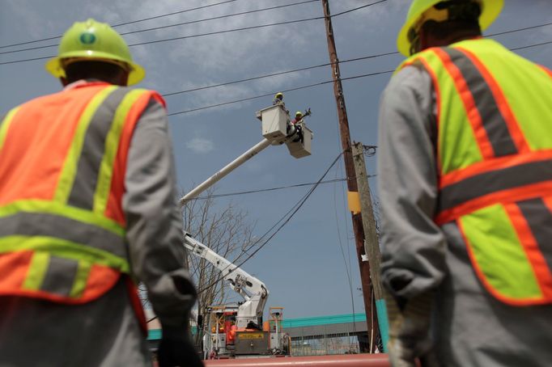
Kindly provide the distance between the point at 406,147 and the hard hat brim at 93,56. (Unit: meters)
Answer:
About 0.912m apart.
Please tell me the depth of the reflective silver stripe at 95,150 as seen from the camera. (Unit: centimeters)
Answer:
About 174.3cm.
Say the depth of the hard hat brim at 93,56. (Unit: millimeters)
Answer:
It's about 1876mm away.
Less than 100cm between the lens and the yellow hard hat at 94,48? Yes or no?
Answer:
no
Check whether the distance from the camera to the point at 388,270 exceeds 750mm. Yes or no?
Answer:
yes
